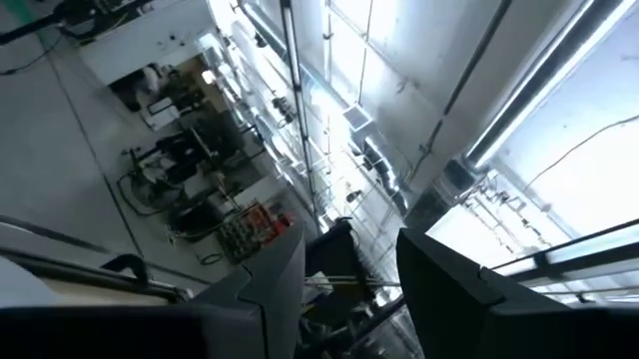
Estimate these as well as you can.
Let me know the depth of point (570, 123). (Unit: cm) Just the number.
185.6
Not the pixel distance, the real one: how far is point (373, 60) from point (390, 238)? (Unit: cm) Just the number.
248.4
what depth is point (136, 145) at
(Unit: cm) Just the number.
359.1
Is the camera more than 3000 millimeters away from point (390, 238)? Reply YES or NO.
YES
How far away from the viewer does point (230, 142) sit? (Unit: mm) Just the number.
4323
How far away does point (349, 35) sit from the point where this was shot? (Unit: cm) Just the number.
296.7
